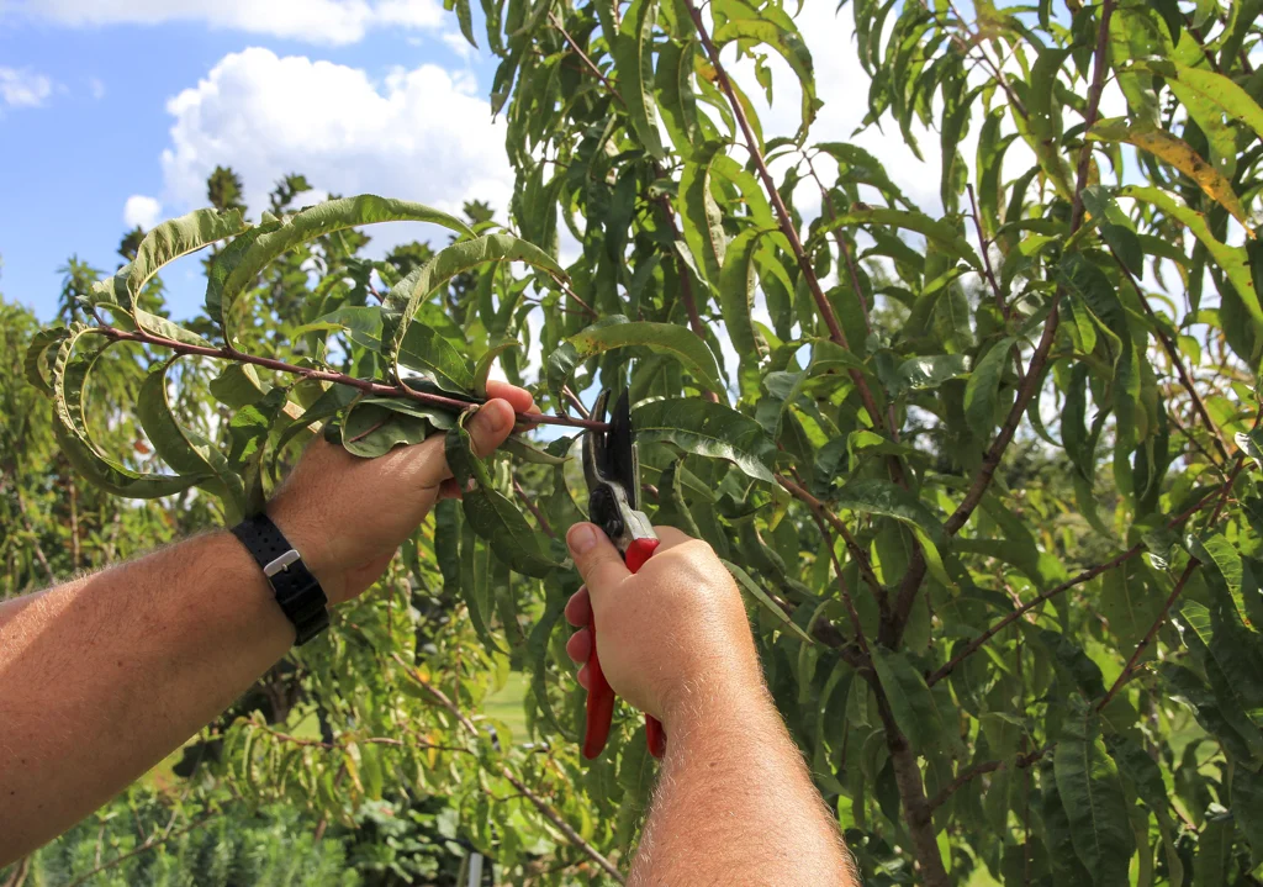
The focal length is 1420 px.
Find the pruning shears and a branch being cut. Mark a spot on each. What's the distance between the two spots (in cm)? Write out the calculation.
Pruning shears: pixel (629, 542), depth: about 75.9 cm
Branch being cut: pixel (337, 378), depth: about 72.8 cm
Difference in the image plane: about 17.3 cm
Depth difference = 75.9 - 72.8 = 3.1 cm
Distance = sqrt(difference in the image plane^2 + depth difference^2) = sqrt(17.3^2 + 3.1^2) = 17.6 cm
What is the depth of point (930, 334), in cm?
100.2
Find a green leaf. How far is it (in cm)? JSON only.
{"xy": [300, 232], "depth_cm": 68.7}
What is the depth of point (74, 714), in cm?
77.1
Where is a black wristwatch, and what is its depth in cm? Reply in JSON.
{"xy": [285, 576], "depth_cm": 77.7}
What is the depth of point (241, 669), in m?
0.801
